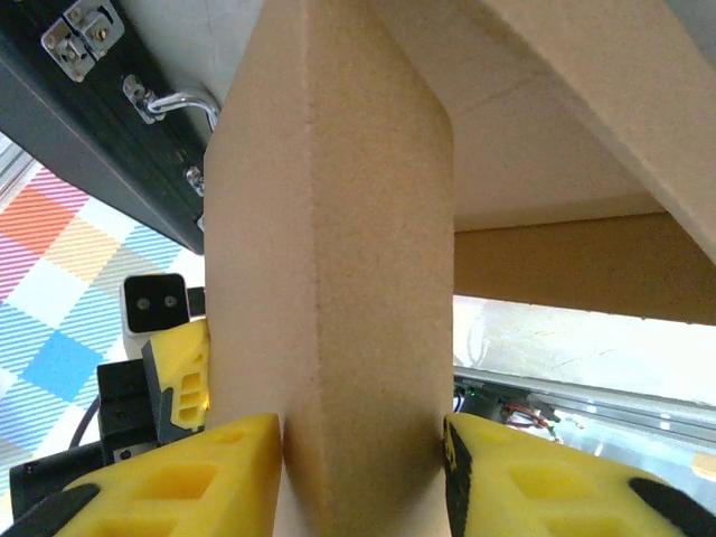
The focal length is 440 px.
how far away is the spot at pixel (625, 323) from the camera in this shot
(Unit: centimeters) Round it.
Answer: 26 centimeters
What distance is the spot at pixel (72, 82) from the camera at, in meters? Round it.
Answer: 0.22 meters
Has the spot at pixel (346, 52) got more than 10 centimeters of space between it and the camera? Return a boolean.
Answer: False
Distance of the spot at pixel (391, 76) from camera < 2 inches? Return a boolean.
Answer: False
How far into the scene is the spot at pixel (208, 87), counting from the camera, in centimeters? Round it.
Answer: 27 centimeters
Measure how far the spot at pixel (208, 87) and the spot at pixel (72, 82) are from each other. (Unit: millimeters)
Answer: 73 millimeters
